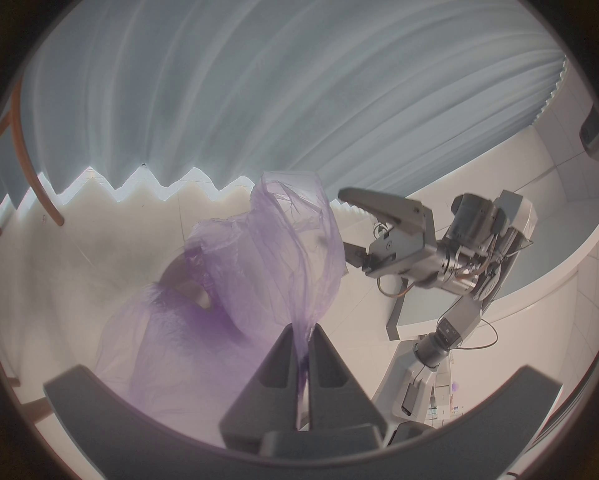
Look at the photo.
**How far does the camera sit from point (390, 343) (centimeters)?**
109.5 cm

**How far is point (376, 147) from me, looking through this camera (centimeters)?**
67.5 cm

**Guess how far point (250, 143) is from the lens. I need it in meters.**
0.418 m

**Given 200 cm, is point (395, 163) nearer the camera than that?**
yes

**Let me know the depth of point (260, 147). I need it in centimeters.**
54.6 cm

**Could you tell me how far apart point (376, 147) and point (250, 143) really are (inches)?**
23.7 in

